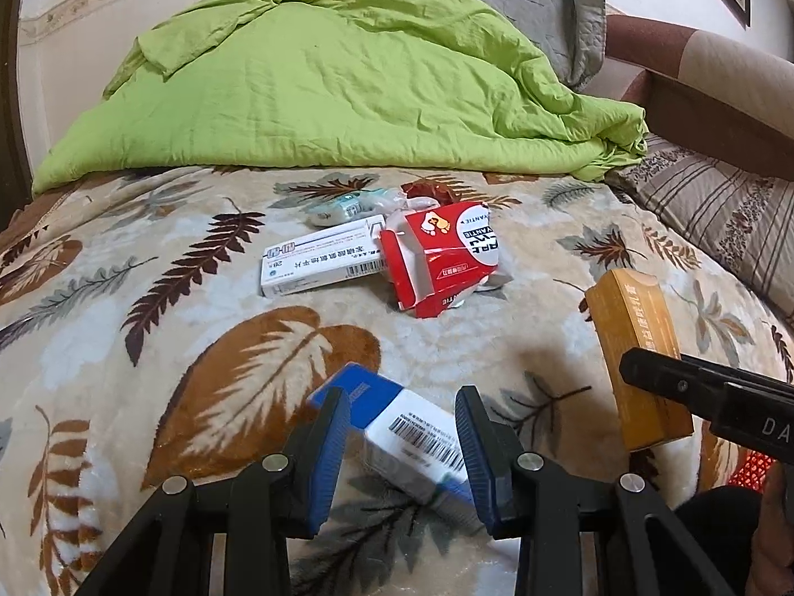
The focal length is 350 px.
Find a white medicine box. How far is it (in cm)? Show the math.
Location: (320, 264)
Endpoints: (260, 272), (378, 243)
Size in pixels = sqrt((378 - 260)^2 + (272 - 243)^2) = 122 px
Actual size: about 10.0 cm
Distance from the camera = focal length * actual size / size in pixels = 350 * 10.0 / 122 = 28.7 cm
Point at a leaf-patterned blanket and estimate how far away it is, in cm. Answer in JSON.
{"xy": [179, 298], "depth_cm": 24.0}
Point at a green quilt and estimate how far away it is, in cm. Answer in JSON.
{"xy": [320, 84], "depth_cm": 50.2}
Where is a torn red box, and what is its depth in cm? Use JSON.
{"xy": [444, 258], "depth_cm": 25.4}
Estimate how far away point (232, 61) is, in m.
0.435
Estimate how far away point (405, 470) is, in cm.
13.7
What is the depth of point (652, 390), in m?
0.129
